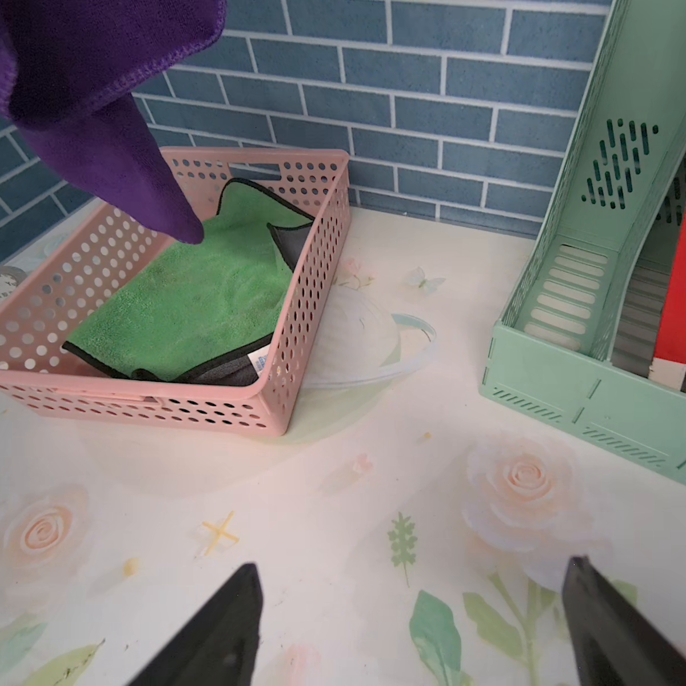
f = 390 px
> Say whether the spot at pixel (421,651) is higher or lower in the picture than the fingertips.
lower
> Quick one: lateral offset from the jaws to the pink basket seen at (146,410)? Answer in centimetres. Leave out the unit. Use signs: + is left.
21.5
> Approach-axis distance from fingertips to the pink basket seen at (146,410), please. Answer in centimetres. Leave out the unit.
20.3
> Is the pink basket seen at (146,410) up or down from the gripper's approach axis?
down
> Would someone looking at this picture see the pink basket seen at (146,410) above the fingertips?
yes
